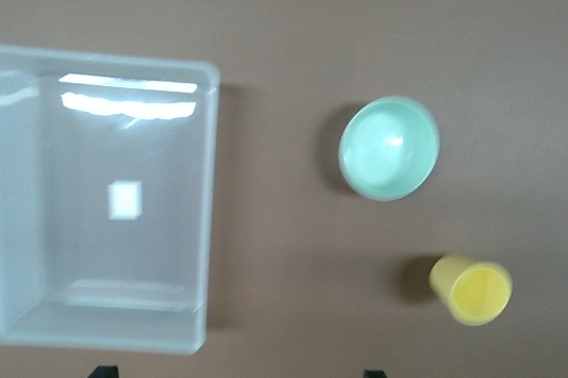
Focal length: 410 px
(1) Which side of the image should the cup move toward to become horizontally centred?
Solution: Left.
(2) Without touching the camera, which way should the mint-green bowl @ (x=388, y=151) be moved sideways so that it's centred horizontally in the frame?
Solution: Left.
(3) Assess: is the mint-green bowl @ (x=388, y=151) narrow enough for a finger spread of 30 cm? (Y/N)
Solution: Y.
